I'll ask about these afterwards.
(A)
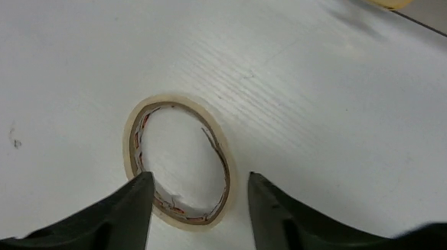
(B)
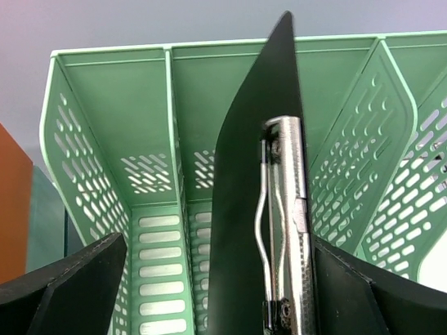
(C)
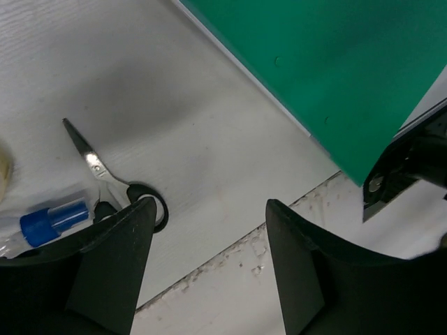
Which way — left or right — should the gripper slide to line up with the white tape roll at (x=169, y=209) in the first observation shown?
left
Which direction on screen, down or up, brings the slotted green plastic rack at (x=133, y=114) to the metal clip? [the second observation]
down
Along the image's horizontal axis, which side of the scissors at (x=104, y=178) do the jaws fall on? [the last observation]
right
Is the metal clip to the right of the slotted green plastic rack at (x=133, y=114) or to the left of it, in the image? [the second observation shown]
right
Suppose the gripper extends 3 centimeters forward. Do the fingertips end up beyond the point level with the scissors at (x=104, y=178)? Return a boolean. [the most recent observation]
false
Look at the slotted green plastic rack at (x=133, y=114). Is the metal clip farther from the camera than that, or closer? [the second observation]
closer
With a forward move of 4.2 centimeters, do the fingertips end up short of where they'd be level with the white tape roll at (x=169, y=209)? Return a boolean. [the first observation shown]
false
